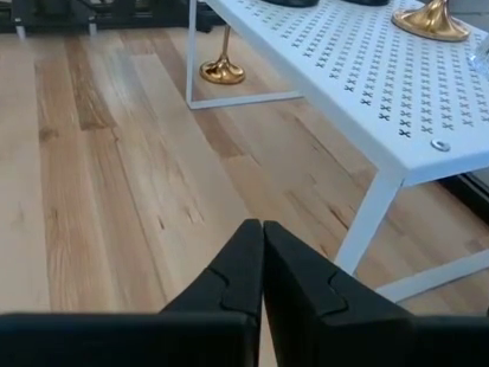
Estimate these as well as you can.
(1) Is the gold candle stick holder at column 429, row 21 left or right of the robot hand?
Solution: right
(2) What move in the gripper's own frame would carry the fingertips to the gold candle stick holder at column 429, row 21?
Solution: 6.3 in right / 2.3 in up / 9.9 in forward
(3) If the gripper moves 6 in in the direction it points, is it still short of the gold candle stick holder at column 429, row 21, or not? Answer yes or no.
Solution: yes
